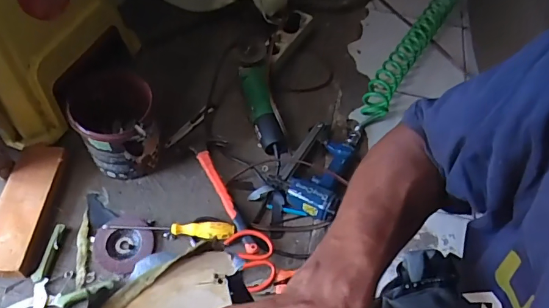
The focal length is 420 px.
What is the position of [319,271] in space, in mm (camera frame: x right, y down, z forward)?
(31, 81, 286)

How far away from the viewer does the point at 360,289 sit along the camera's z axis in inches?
10.69

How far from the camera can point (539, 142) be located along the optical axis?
0.253m

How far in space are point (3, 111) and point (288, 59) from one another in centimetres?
57.6

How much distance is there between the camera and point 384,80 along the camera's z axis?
37.79 inches

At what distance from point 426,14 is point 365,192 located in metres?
0.902

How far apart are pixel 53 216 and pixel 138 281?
46.2cm

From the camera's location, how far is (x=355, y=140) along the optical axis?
856 millimetres

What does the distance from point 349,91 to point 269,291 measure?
20.01 inches

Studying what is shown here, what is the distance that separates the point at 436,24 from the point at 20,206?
1048 mm

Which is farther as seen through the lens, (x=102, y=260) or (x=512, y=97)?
(x=102, y=260)

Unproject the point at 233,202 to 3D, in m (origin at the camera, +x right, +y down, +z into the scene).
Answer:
(-0.075, 0.089, 0.769)

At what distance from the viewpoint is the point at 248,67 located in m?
0.883

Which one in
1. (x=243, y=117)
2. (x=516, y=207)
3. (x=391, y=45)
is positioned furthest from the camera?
(x=391, y=45)

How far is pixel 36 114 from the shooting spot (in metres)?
0.748

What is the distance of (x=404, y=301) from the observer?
422 mm

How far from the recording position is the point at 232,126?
2.827 feet

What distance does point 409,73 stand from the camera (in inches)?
39.43

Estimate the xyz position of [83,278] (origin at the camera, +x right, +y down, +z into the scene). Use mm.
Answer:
(-309, 201, 673)

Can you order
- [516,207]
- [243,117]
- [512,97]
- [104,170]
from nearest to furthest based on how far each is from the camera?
[512,97]
[516,207]
[104,170]
[243,117]

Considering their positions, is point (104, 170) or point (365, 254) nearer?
point (365, 254)

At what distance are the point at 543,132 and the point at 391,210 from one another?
4.73 inches
